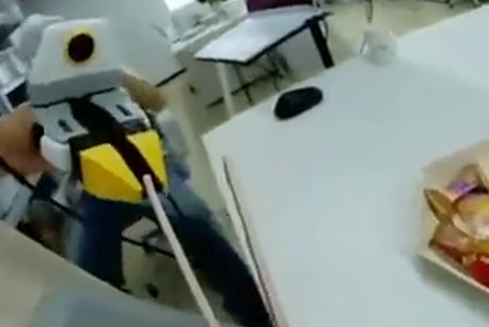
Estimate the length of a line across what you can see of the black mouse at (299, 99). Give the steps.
Physical size ≈ 10.1 cm
Endpoints: (273, 113), (320, 89)
Apparent size = sqrt((320 - 273)^2 + (113 - 89)^2) = 53 px
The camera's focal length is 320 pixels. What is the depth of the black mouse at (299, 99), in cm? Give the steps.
Depth = focal length * physical size / apparent size = 320 * 10.1 / 53 = 61.0 cm
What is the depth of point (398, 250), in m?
0.315
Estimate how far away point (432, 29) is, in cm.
65.9
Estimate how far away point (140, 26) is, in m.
3.611
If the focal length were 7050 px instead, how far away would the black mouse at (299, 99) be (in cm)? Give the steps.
Depth = focal length * physical size / apparent size = 7050 * 10.1 / 53 = 1343.5 cm
